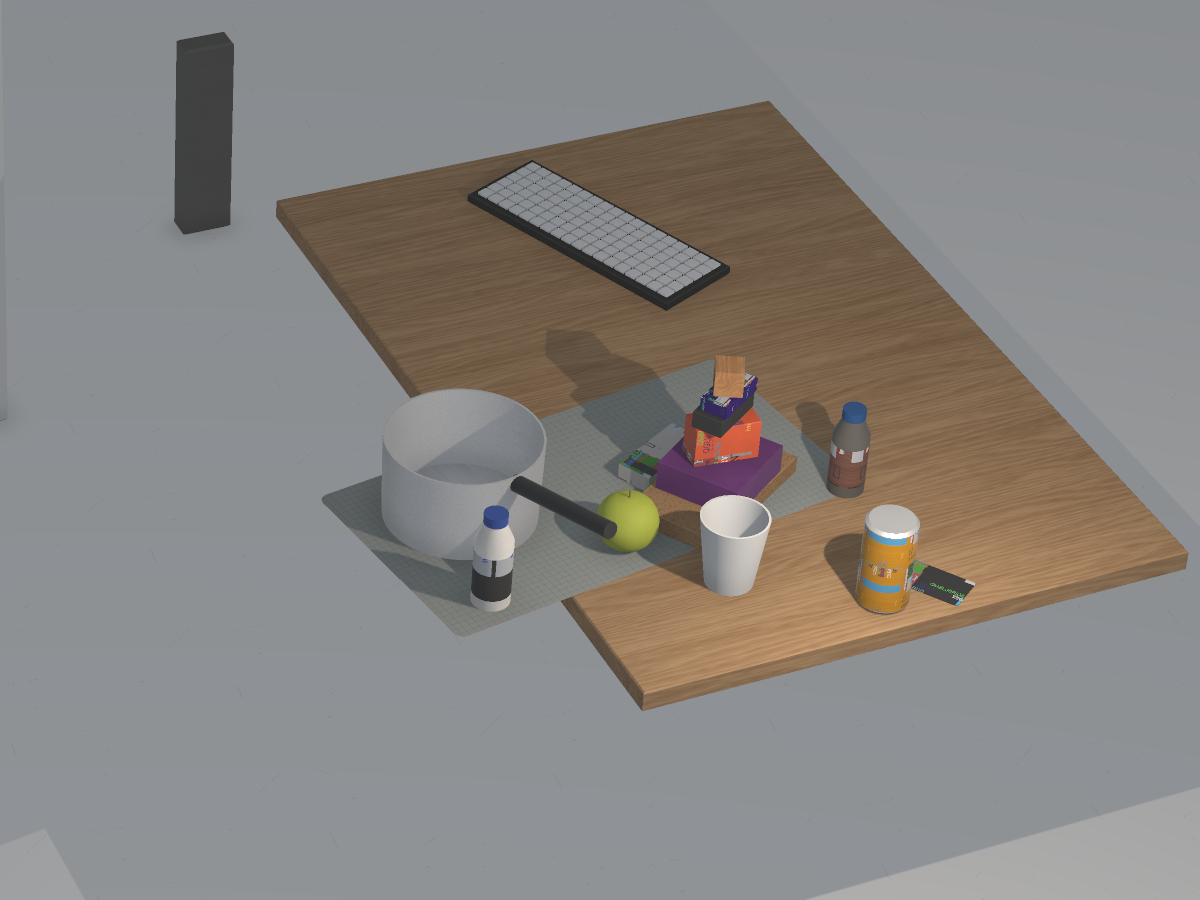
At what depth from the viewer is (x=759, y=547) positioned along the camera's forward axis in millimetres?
5201

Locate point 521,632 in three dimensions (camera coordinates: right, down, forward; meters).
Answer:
(-0.115, 0.267, 6.341)

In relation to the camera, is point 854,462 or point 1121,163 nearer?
point 854,462

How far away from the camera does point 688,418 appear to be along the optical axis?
5.326 meters

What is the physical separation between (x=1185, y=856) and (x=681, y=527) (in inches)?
44.52

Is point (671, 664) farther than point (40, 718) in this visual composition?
No

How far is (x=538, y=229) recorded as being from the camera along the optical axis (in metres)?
5.832

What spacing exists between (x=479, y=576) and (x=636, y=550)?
22.4 centimetres

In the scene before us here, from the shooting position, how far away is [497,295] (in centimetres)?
572.3

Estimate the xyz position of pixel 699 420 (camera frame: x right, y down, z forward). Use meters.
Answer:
(0.122, -0.036, 5.298)

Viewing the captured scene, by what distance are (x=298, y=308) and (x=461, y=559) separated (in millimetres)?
1775

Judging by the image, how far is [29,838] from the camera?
5908 millimetres

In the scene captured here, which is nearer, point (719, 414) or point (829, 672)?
point (719, 414)

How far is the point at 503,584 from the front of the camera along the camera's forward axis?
5.165 meters

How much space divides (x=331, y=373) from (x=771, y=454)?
5.250ft

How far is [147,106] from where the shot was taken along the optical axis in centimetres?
742.5

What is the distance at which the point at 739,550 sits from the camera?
17.016ft
